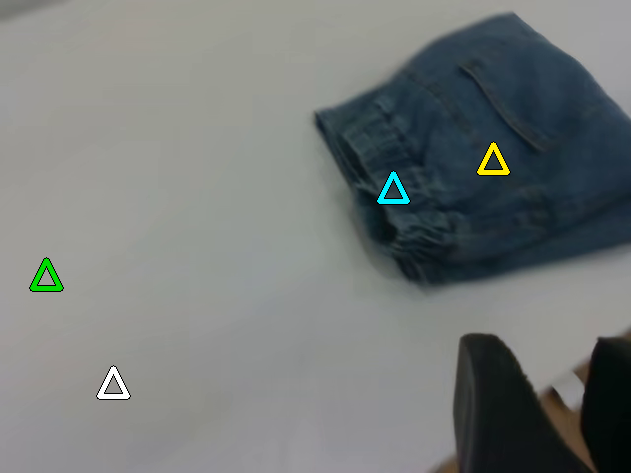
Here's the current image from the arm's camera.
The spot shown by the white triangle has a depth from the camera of 44.1cm.
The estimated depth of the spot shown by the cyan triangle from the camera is 48.7cm.
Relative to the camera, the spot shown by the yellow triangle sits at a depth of 51.0cm.
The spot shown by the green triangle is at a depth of 47.9cm.
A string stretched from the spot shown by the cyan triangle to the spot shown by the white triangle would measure 25.9cm.
